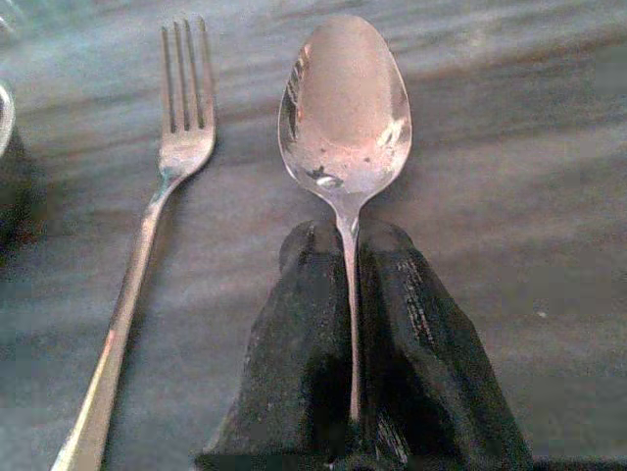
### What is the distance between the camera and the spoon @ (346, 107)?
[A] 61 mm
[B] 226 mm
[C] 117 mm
C

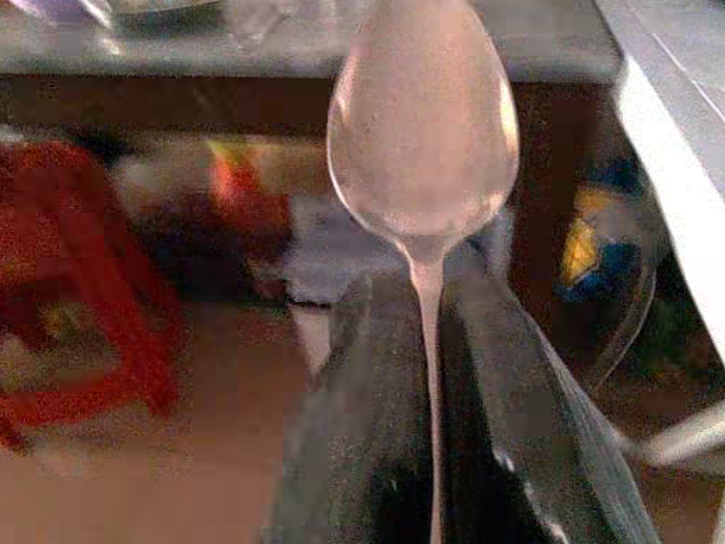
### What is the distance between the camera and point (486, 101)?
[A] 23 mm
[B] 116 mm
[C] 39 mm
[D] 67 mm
B

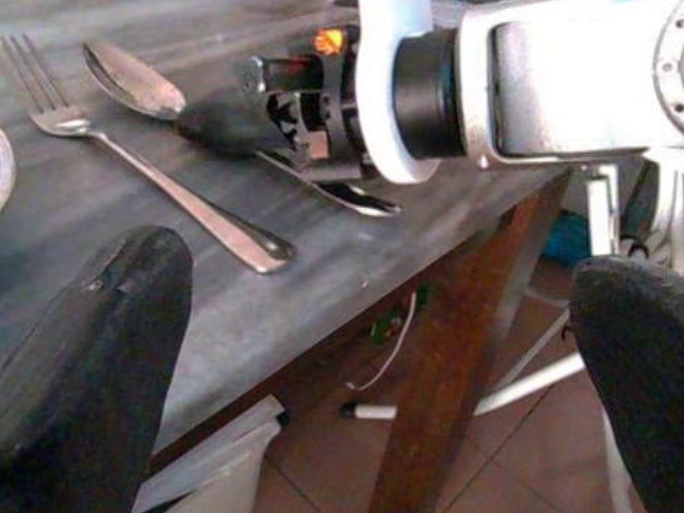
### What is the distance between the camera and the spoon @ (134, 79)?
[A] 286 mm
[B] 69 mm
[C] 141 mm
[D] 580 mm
A

